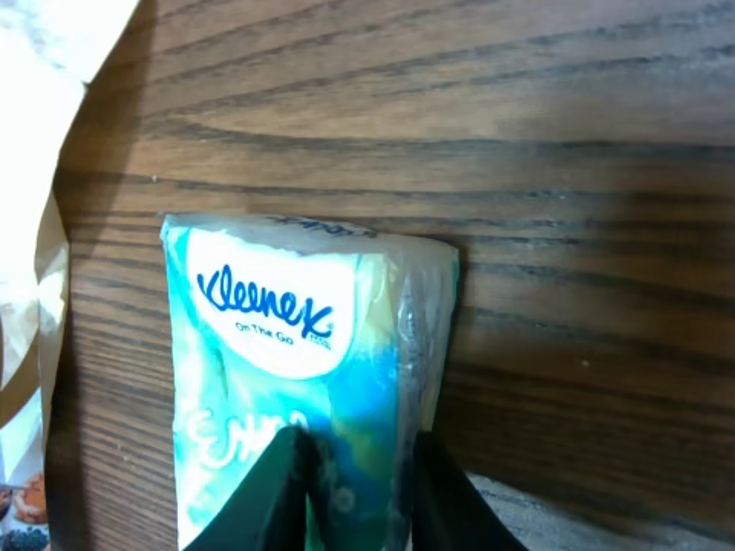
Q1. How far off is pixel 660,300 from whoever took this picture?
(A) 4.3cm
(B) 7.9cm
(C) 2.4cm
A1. B

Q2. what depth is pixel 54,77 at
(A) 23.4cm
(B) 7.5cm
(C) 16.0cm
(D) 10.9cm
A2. D

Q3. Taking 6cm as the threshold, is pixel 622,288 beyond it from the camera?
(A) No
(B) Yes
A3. B

